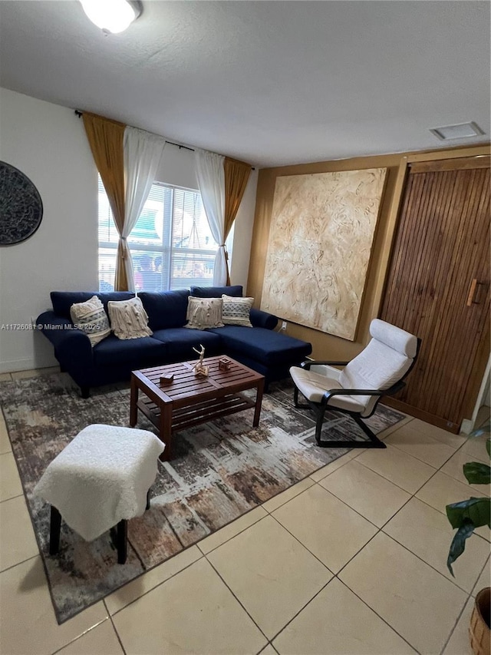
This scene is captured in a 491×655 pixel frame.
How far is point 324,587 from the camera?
1.54 m

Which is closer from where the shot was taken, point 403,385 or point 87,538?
point 87,538

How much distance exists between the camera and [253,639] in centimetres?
131

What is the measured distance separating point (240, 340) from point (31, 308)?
2122 millimetres

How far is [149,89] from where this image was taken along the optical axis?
2463mm

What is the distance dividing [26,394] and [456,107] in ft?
13.0

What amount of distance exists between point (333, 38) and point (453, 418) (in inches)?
121

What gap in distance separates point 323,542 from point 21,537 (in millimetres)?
1515

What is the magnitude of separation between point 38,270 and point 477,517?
12.3 feet

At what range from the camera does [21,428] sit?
243cm

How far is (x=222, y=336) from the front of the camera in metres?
3.81

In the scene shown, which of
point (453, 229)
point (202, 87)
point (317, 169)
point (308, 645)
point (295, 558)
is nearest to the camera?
point (308, 645)

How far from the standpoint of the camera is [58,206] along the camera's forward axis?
10.7ft

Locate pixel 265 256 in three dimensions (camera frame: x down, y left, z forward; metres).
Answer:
(-1.01, -0.29, 4.78)

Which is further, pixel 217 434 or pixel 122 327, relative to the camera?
pixel 122 327

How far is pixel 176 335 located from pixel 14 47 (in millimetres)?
2466

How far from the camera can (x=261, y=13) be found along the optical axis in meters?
1.54

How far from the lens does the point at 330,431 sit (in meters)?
2.87

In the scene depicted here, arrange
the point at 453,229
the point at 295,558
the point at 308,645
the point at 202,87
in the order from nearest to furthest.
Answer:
the point at 308,645 < the point at 295,558 < the point at 202,87 < the point at 453,229

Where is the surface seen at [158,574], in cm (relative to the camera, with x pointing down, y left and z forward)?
(112, 40, 151)

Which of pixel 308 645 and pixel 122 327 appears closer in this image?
pixel 308 645

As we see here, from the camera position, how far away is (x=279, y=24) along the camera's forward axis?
5.22 feet

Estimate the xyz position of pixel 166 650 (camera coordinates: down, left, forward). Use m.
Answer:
(1.21, 0.29, 1.25)
